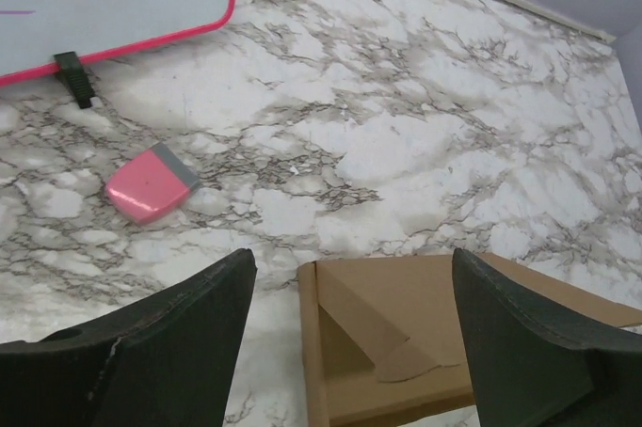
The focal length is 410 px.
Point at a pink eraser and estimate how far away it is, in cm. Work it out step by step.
Position in the image: (149, 185)
Endpoints: (123, 213), (177, 158)
Span in pixels = √((177 − 123)² + (213 − 158)²) = 77 px
Actual span ≈ 5.3 cm
Distance from the camera = focal length × actual span / span in pixels = 410 × 5.3 / 77 = 28.2 cm
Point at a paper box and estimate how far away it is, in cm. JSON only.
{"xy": [393, 353], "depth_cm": 21.2}
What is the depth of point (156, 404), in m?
0.080
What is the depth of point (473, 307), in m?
0.118
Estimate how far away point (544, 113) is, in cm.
58.5
